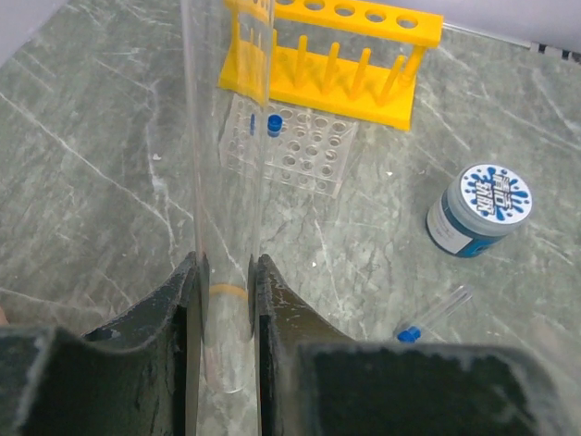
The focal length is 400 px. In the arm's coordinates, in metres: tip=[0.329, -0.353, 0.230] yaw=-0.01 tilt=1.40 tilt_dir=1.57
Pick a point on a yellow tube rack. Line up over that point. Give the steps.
Yellow tube rack: at (327, 83)
Going straight down, the gripper lands at: (249, 361)
Error right in the image ≈ 0.085 m
Error up in the image ≈ 0.295 m
Image right, in the arm's axes = (cos(yaw), sin(yaw)) = (cos(-0.01), sin(-0.01)) = (1.000, -0.010)
Image up, in the arm's axes = (-sin(yaw), cos(yaw)) = (0.010, 1.000)
Move = error right × image right + error up × image up = 0.085 × (1.000, -0.010) + 0.295 × (0.010, 1.000) = (0.088, 0.294) m
New position = tip + move = (0.329, -0.353) + (0.088, 0.294) = (0.417, -0.059) m
Distance to move = √(0.088² + 0.294²) = 0.307 m
Lined up before moving (within 0.02 m)? 0.307 ≥ 0.02, so no
